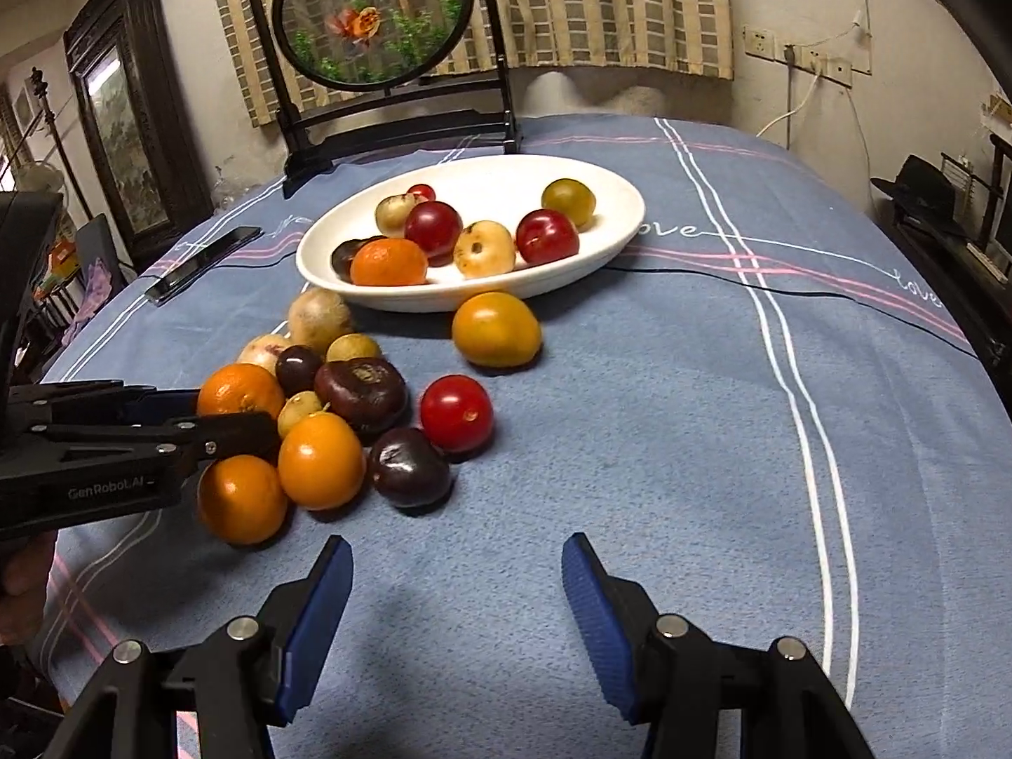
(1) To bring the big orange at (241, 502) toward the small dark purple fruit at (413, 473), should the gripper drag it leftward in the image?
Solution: no
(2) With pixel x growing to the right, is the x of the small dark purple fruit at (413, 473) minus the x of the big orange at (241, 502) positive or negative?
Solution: positive
